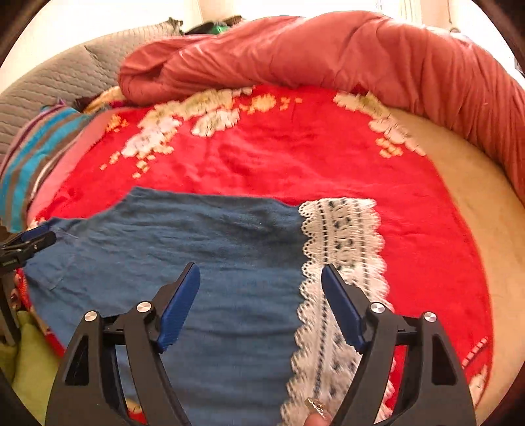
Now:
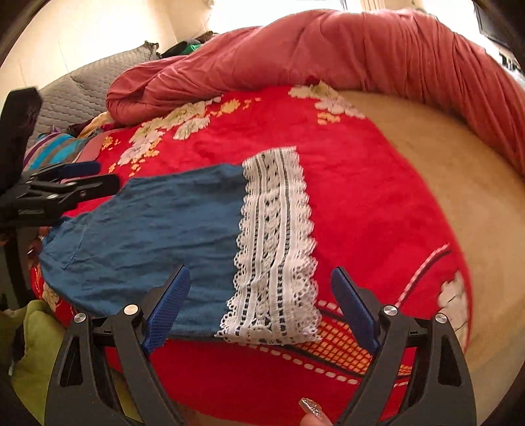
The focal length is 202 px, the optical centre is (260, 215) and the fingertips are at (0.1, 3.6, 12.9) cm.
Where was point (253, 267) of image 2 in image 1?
[318, 377]
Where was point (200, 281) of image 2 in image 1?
[245, 383]
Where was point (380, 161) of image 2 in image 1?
[447, 227]
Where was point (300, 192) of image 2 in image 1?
[379, 278]
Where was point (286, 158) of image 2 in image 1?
[363, 220]
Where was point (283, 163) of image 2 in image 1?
[360, 227]
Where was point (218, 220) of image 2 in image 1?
[266, 296]
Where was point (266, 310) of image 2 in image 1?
out of view
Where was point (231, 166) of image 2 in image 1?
[280, 204]
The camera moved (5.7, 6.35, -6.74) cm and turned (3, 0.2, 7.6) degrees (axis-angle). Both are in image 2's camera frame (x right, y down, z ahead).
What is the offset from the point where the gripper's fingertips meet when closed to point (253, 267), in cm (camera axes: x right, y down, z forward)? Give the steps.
Same point in image 1: (318, 377)
Lens distortion: too large to triangulate
Depth: about 15.8 cm
Right of the camera = (x - centre x) * depth / focal length = (253 - 260) * 15.8 / 202 = -0.5 cm
Down from the camera = (y - centre y) * depth / focal length = (267 - 215) * 15.8 / 202 = 4.1 cm
Offset = (right, down, depth) - fingertips = (-0.5, 4.1, 15.8) - (0.1, 3.6, 12.9) = (-0.6, 0.5, 2.9) cm
Between the fingers? no
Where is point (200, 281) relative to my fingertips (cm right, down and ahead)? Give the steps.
Same point in image 1: (245, 383)
Lens distortion: too large to triangulate
Depth: about 16.4 cm
Right of the camera: about -5.2 cm
Down from the camera: about 5.8 cm
Offset = (right, down, depth) - fingertips = (-5.2, 5.8, 16.4) - (0.1, 3.6, 12.9) = (-5.3, 2.2, 3.5) cm
Between the fingers? no
